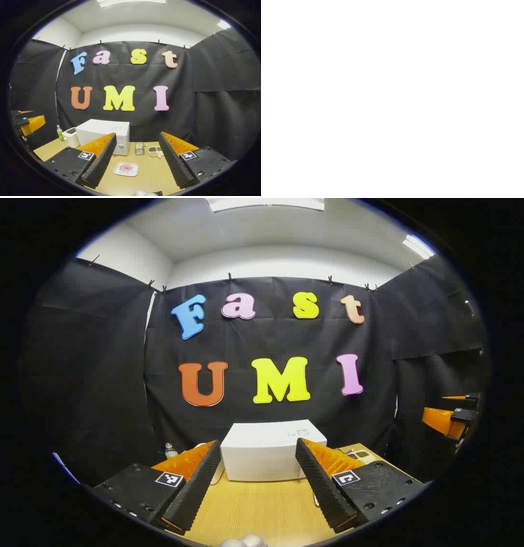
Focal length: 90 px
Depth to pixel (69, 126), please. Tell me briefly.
Looks like 84.2 cm.
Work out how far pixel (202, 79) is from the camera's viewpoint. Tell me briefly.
Depth: 69.5 cm.
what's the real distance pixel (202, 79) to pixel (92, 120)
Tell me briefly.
Somewhere around 127.3 cm.
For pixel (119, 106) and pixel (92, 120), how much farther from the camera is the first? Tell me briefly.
Estimated 15.6 cm.
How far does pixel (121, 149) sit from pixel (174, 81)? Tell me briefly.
I'd say 90.2 cm.
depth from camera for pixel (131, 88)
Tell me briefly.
92.6 cm.
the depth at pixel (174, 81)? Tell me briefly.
Maybe 86.2 cm.
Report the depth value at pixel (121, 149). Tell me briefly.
I'd estimate 53.6 cm.
